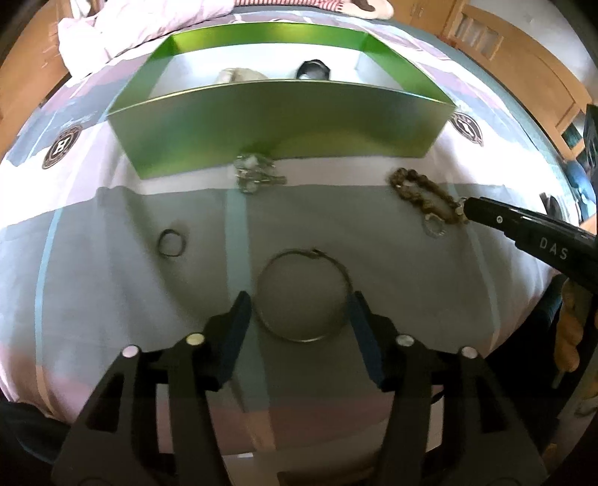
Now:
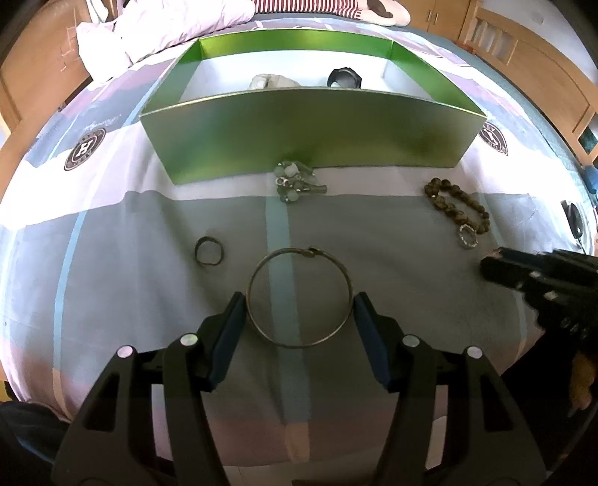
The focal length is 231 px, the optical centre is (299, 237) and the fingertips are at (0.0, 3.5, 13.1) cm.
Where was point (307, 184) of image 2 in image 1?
[266, 175]
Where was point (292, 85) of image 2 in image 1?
[259, 78]
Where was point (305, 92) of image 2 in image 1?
[272, 85]
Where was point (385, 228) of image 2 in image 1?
[345, 218]
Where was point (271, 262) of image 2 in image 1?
[229, 251]
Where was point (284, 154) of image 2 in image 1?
[244, 147]
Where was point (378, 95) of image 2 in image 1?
[345, 86]
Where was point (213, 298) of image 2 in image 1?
[173, 288]
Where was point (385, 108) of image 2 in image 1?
[353, 99]
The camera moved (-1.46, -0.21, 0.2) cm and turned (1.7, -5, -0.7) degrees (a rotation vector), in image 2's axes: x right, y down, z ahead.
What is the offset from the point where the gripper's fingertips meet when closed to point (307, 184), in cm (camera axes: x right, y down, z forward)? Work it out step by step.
Match in image 1: (266, 175)
Lens distortion: small
With the camera's turn undone = (266, 175) rotated by (-1.7, 5, 0.7) degrees = (287, 183)
Disparity in x = 287 - 307 = -20 px
Pixels from centre = 287 - 299 = -12 px
Depth = (focal length * move right - pixels from centre * move ahead) / disparity = (231 * (-1.46) - (-12) * 0.2) / (-20) = (-337.26 - (-2.4)) / (-20) = -334.86 / (-20) = 16.7 cm
Right of the camera = (x - centre x) * depth / focal length = (307 - 299) * 16.7 / 231 = 0.6 cm
Down from the camera = (y - centre y) * depth / focal length = (184 - 237) * 16.7 / 231 = -3.8 cm
From the fingertips = (right, down, depth) - fingertips = (0.6, -3.8, 16.7) - (0.0, 3.5, 13.1) = (0.6, -7.3, 3.6) cm
Between the fingers? no
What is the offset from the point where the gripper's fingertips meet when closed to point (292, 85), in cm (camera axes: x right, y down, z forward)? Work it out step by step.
Match in image 1: (259, 78)
Lens distortion: too large to triangulate
Estimated depth: about 20.2 cm
Right of the camera: about -0.7 cm
Down from the camera: about -15.9 cm
From the fingertips = (right, down, depth) - fingertips = (-0.7, -15.9, 20.2) - (0.0, 3.5, 13.1) = (-0.7, -19.4, 7.1) cm
Between the fingers? no
